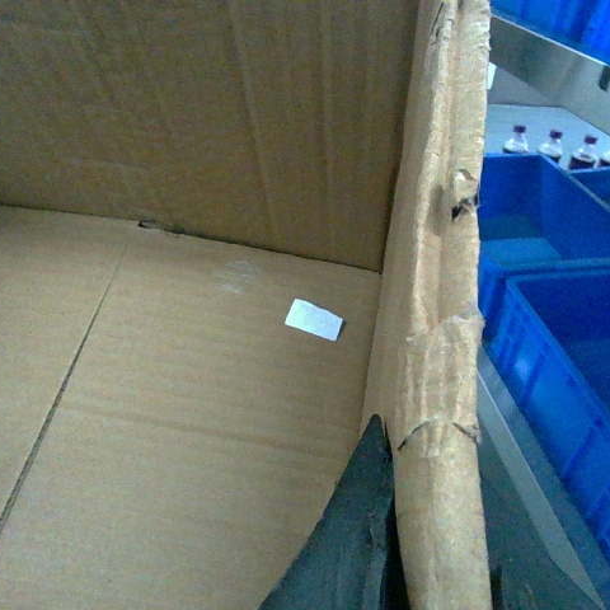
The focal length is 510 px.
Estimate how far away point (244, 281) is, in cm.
30.1
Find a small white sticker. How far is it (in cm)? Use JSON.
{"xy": [305, 317], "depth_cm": 29.1}
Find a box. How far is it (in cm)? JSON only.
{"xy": [148, 437], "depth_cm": 25.1}
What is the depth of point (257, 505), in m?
0.238
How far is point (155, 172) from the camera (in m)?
0.271
